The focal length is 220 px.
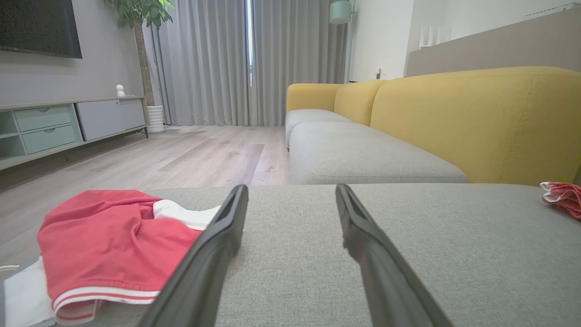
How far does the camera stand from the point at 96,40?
2.248 m

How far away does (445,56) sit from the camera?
4.319 feet

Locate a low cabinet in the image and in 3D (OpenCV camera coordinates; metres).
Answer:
(67, 125), at (-1.724, -0.374, 1.636)

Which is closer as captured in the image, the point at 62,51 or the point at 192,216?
the point at 192,216

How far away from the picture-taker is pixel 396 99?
50.94 inches

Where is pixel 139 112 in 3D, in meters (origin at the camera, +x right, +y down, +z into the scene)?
(-1.734, -0.694, 2.491)

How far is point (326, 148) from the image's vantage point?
87.5 cm

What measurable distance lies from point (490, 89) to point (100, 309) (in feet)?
3.445

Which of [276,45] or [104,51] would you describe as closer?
[104,51]

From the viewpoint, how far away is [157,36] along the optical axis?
3212 mm

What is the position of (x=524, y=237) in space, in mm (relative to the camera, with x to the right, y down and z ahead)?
(340, 93, 305)

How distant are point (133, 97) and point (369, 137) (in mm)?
2575

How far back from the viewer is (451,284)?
0.233 metres

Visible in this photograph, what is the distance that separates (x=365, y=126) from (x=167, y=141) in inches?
85.14

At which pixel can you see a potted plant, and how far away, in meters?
[140,45], 2.662 meters

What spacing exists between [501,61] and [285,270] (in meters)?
1.337

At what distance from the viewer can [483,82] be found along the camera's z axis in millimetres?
733

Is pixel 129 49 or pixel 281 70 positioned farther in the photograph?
pixel 281 70

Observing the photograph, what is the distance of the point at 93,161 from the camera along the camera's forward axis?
1.824 m
